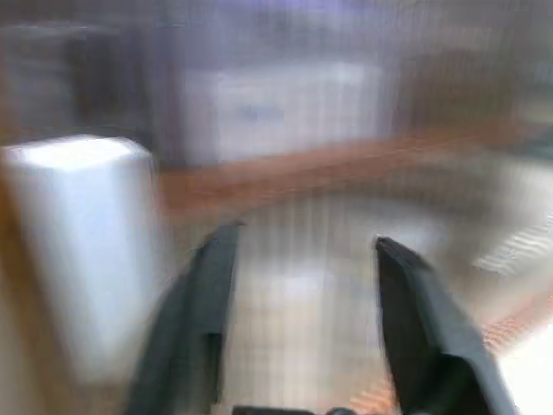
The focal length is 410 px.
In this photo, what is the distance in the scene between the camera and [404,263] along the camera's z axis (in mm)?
94

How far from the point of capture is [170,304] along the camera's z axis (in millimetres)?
79

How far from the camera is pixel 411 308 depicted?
8.2 cm

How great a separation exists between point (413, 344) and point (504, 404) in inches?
0.72

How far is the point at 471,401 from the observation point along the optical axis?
68mm

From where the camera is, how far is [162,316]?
0.08 m

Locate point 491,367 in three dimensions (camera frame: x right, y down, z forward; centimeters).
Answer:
(3.7, 2.8, 6.9)

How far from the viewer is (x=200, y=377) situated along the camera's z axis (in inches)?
2.70

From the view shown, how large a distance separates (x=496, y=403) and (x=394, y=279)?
1.32 inches

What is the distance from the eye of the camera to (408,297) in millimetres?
84

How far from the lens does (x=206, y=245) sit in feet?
0.33

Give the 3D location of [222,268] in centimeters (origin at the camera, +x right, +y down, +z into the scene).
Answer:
(-1.1, 1.3, 8.7)

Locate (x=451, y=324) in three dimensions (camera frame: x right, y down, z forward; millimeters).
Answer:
(33, 22, 75)

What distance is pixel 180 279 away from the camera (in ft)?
0.29
